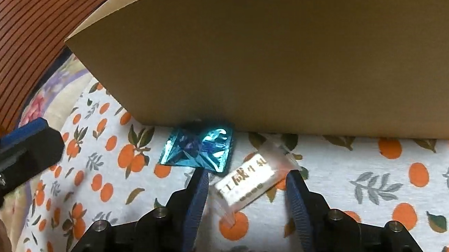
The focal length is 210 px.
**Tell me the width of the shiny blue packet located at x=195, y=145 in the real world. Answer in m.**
I'd put it at 0.037 m.

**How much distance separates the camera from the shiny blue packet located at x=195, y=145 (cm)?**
Around 16.1 cm.

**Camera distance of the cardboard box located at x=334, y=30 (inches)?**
Looks like 3.0 in.

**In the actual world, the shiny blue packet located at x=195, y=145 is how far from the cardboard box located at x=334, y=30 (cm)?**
About 12.7 cm.

